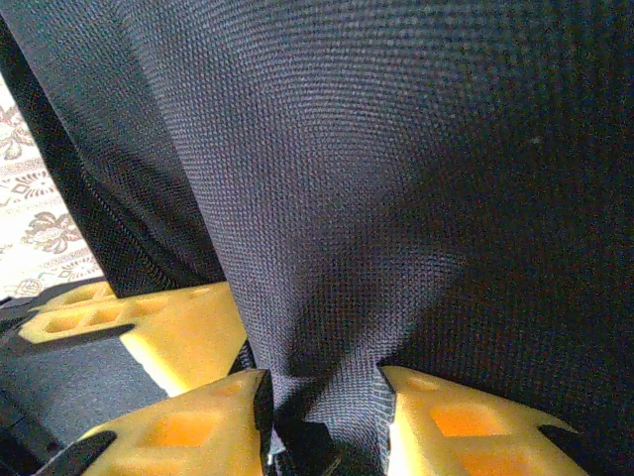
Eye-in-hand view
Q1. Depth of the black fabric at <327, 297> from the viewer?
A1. Roughly 8.3 cm.

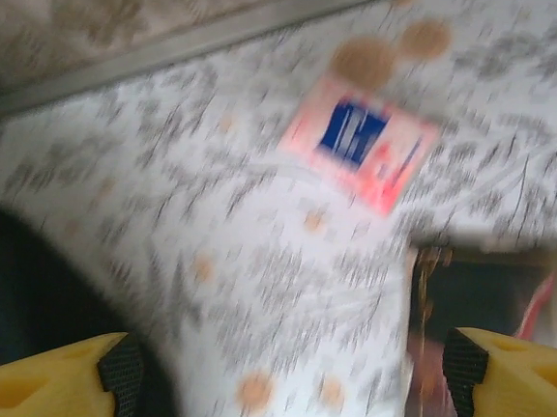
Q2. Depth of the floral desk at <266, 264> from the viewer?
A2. Roughly 23.5 cm.

